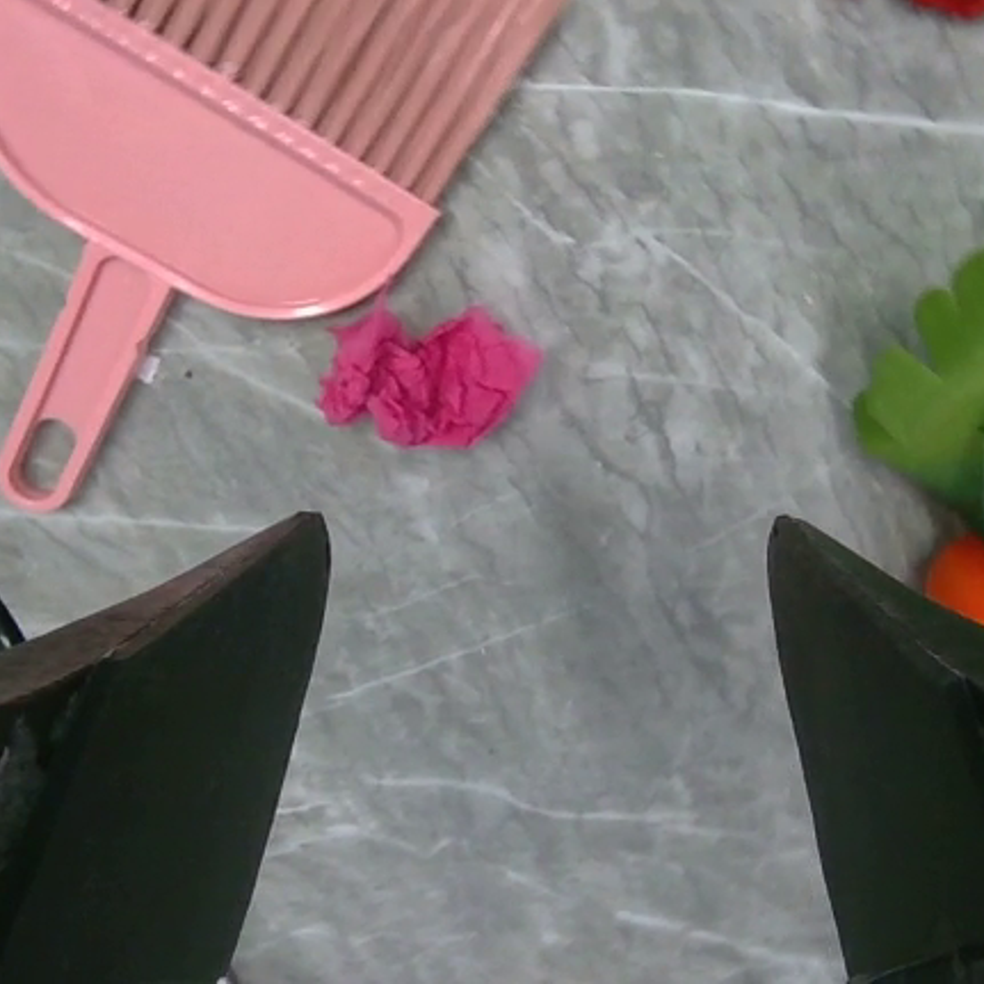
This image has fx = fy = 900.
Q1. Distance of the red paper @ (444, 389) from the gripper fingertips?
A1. Right now, the red paper @ (444, 389) is 9.5 cm from the gripper tips.

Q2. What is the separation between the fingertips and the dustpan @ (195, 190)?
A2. From the end effector fingertips to the dustpan @ (195, 190) it is 14.0 cm.

